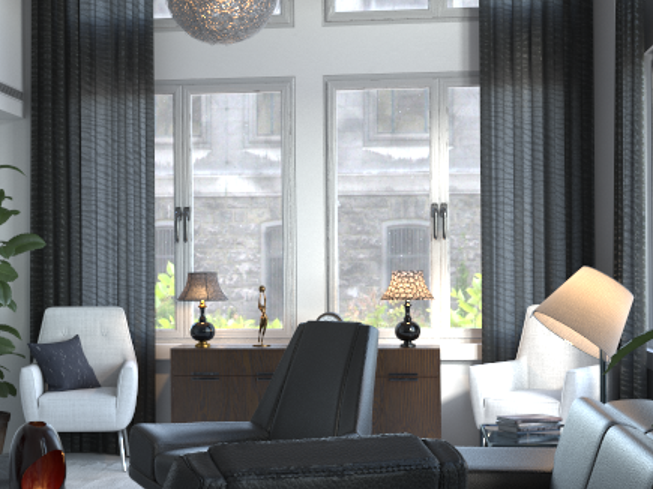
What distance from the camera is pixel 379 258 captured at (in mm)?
7365

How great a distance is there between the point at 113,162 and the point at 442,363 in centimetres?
212

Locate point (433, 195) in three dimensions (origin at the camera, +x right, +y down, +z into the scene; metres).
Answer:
(0.58, -0.26, 7.32)

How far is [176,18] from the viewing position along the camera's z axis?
581 centimetres

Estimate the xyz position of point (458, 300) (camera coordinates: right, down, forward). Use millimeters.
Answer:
(716, 308, 7334)

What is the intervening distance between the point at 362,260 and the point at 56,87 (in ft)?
6.43

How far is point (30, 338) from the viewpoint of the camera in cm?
736

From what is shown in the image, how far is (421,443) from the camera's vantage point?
167cm

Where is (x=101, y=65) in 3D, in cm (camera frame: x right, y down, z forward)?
(-125, -99, 732)

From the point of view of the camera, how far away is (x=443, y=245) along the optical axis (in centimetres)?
731

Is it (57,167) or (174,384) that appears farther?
(57,167)

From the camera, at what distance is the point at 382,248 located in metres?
7.36

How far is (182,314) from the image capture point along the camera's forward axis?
7399mm

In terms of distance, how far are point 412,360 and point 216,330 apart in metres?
1.19

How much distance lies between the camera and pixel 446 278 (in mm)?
7309

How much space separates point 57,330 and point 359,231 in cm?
174

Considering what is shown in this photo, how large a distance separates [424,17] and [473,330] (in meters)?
1.73

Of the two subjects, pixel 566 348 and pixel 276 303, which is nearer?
pixel 566 348

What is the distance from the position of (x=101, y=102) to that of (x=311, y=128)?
1172mm

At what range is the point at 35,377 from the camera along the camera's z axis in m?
6.63
